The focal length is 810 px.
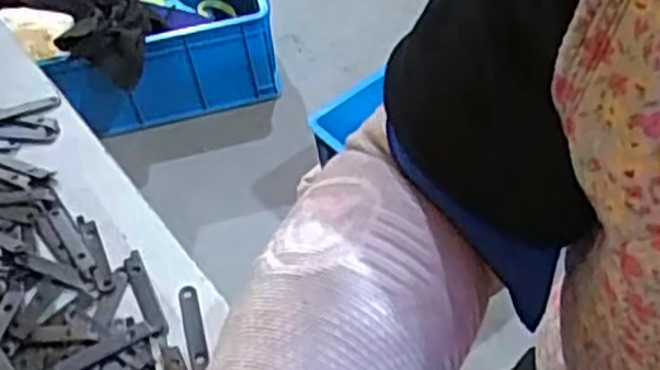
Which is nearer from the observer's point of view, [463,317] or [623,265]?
[623,265]

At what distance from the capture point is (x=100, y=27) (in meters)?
1.485

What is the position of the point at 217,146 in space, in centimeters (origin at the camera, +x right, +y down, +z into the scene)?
(-22.0, -7.6, 160.6)

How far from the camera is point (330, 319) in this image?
294mm

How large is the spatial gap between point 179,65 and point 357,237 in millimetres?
1299

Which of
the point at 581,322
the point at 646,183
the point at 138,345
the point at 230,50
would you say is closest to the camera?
the point at 646,183

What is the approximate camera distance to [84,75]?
1.530 metres

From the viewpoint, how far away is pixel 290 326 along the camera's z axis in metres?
0.292

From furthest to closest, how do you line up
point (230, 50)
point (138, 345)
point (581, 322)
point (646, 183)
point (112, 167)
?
1. point (230, 50)
2. point (112, 167)
3. point (138, 345)
4. point (581, 322)
5. point (646, 183)

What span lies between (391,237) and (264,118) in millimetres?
1331

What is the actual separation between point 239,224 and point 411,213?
1.160 meters

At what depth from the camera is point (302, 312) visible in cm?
29.5

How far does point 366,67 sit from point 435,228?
1.454 meters

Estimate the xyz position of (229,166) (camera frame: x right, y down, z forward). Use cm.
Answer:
(-19.4, -3.5, 156.9)

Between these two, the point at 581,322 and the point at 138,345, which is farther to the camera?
the point at 138,345

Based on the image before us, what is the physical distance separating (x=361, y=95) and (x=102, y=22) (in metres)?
0.506

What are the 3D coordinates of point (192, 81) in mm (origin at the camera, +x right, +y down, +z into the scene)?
(-268, -201, 1596)

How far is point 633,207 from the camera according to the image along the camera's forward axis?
0.774 ft

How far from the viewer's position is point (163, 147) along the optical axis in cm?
162.8

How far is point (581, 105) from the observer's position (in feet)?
0.800

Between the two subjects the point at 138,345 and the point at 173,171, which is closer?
the point at 138,345

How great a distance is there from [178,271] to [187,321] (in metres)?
0.028

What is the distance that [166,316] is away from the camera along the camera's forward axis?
1.247 ft
